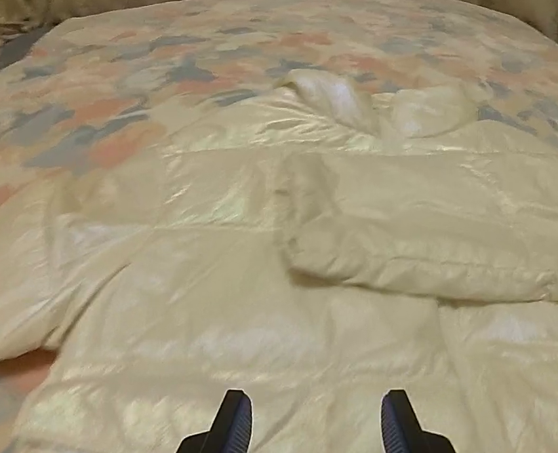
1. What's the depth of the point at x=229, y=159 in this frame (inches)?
16 in
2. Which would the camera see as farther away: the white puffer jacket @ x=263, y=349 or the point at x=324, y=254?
the point at x=324, y=254
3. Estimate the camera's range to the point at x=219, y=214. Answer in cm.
36 cm
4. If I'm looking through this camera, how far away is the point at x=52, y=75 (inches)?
31 in
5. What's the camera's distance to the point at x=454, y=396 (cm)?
21 cm
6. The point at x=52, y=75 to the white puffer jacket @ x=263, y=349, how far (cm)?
87 cm
